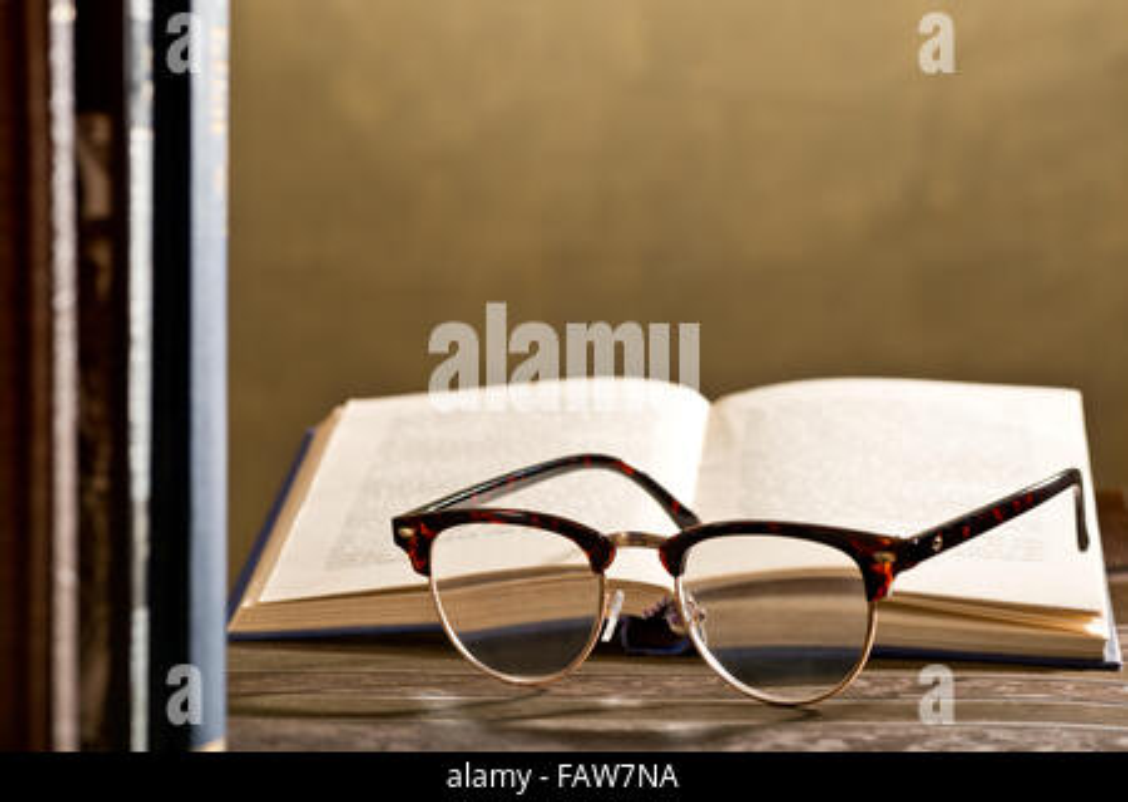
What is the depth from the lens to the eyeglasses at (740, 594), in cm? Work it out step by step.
Opposite edges: (390, 524), (1087, 550)
True size across the view ≈ 18.8 cm
Size in the image = √((1087 - 390)² + (550 - 524)²) = 697 px
Focal length ≈ 3510 px
Depth = focal length · true size / size in the image = 3510 · 18.8 / 697 = 94.7 cm
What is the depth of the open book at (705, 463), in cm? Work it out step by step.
Opposite edges: (279, 513), (1102, 541)
True size across the view ≈ 24.0 cm
Size in the image = √((1102 - 279)² + (541 - 513)²) = 823 px
Depth = focal length · true size / size in the image = 3510 · 24.0 / 823 = 102.4 cm
